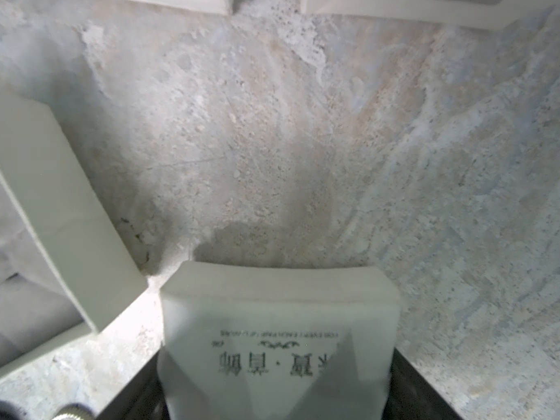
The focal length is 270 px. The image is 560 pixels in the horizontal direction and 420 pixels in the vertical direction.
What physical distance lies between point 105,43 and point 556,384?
23.0 cm

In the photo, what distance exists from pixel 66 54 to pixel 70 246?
0.225 ft

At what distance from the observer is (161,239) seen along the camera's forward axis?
0.360 ft

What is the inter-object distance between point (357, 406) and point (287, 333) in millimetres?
29

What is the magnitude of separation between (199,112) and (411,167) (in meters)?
0.086

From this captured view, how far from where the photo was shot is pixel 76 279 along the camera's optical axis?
0.077 meters

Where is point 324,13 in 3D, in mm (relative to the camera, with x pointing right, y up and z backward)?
(16, 66, -99)

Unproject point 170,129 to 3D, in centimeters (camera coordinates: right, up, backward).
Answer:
(-4.2, 2.9, -10.4)

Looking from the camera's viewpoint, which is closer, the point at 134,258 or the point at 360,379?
the point at 360,379

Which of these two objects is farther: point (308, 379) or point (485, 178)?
point (485, 178)

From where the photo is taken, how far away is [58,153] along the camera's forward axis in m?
0.092

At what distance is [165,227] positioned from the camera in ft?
0.358

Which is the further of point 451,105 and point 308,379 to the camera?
point 451,105

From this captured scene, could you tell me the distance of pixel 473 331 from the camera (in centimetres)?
12.2

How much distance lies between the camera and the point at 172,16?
3.88 inches

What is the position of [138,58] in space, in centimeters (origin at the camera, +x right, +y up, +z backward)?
(-5.3, 5.2, -10.0)

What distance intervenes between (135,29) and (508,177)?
15.5 centimetres

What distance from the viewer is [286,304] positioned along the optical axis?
0.080 meters

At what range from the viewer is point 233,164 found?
0.352ft

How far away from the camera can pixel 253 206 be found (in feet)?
0.362
